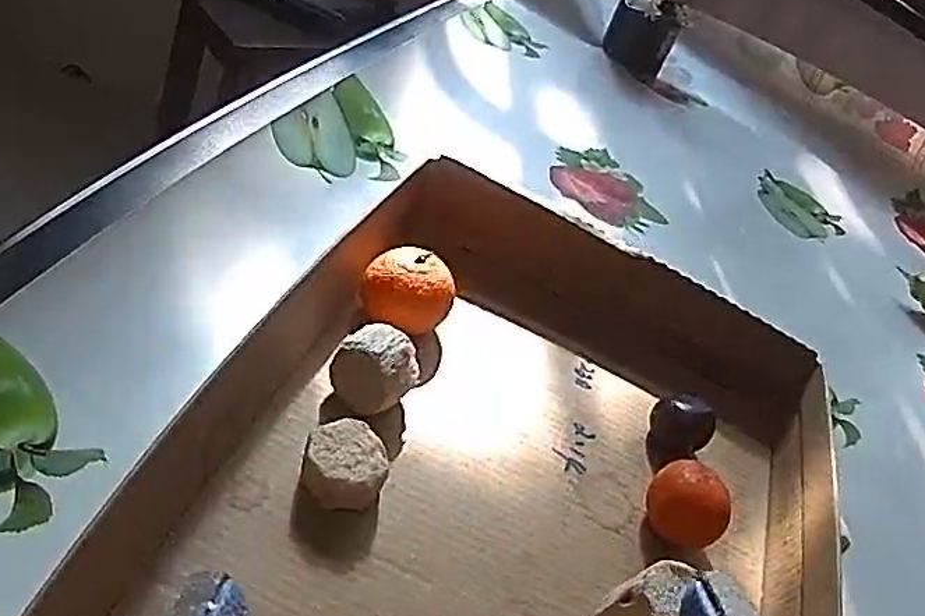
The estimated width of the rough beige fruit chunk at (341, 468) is 1.0 in.
